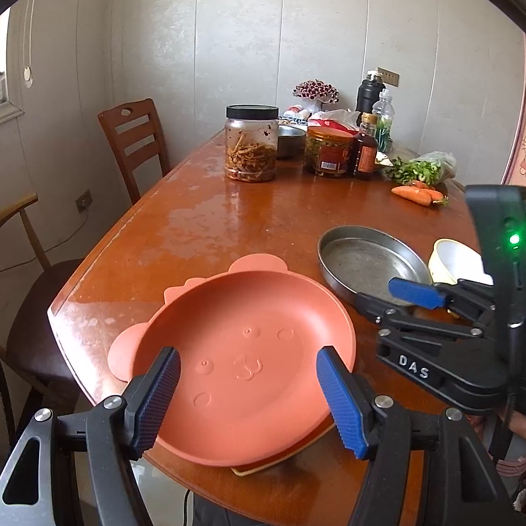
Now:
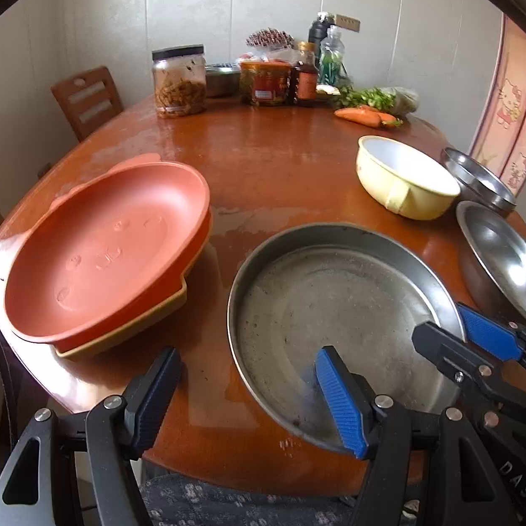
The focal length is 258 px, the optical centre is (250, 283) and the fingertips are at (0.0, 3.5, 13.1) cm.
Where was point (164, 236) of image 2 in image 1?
[301, 355]
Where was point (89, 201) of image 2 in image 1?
[212, 298]
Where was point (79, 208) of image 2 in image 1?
[202, 303]
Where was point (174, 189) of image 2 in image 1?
[308, 305]
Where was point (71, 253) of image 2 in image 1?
[198, 354]
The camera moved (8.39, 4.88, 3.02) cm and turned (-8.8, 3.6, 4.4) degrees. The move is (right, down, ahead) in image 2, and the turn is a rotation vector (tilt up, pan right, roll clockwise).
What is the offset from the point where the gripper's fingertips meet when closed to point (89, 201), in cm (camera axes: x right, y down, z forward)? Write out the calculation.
Same point in image 1: (212, 298)
Lens distortion: too large to triangulate
Depth by eye ~ 16.7 cm
Right of the camera ~ -12.6 cm
Down from the camera ~ -6.4 cm
Offset = (right, down, depth) - fingertips = (-12.6, -6.4, 16.7) - (0.0, 3.5, 13.1) = (-12.6, -9.9, 3.6) cm
Would closing now pinch that exact spot? no
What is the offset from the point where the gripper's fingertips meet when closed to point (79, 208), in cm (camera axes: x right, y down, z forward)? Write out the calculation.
Same point in image 1: (202, 303)
Lens distortion: too large to triangulate
Depth by eye ~ 16.4 cm
Right of the camera ~ -13.4 cm
Down from the camera ~ -5.9 cm
Offset = (right, down, depth) - fingertips = (-13.4, -5.9, 16.4) - (0.0, 3.5, 13.1) = (-13.4, -9.4, 3.3) cm
Would closing now pinch that exact spot? no
